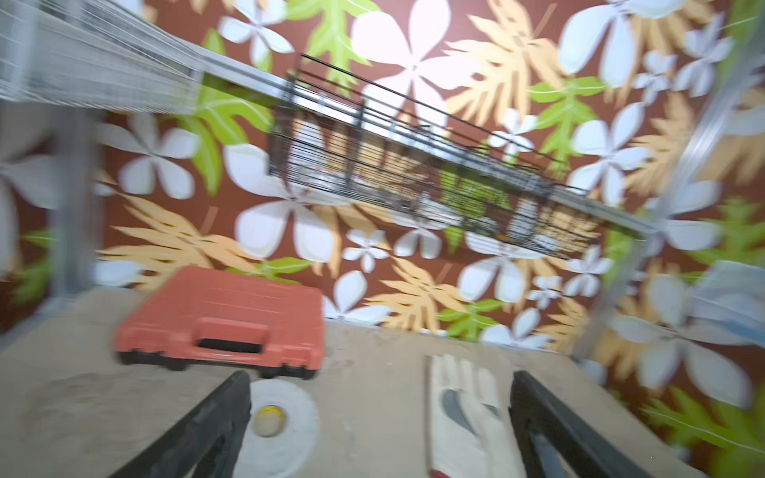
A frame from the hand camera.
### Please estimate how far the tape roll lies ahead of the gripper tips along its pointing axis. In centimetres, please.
10.4 cm

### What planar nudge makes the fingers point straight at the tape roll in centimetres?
Left by 11.9 cm, down by 25.2 cm

